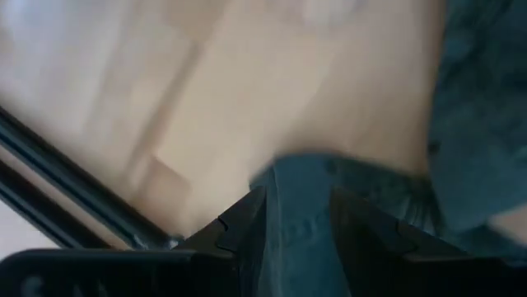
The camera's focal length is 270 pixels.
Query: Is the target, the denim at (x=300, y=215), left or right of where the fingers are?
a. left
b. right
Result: b.
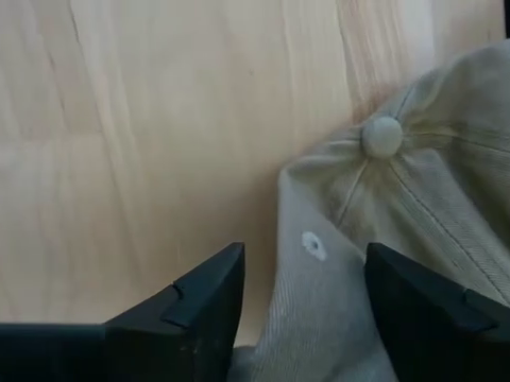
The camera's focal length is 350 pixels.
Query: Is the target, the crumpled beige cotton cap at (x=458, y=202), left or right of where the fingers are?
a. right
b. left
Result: a.
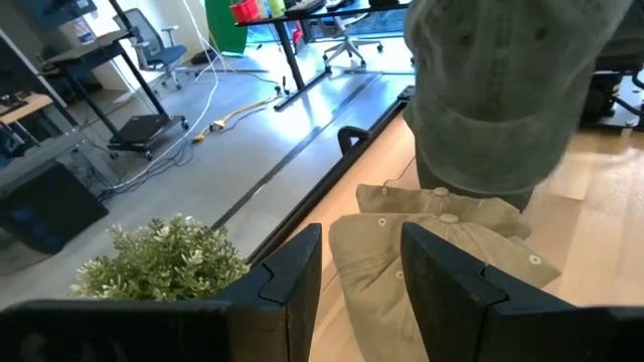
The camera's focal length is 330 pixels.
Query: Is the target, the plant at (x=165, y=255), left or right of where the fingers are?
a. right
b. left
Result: b.
